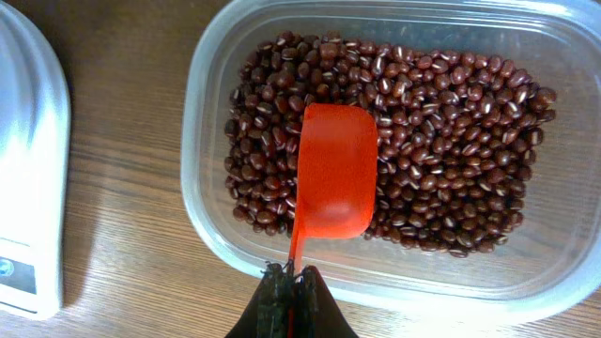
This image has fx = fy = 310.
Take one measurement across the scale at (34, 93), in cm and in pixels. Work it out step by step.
Actual size ≈ 20.5 cm
Edge pixels: (35, 27), (35, 318)
Apparent size = 318 - 27 = 291 px
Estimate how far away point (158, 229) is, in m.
0.214
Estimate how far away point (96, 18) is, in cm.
21.3
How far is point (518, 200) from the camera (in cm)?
13.5
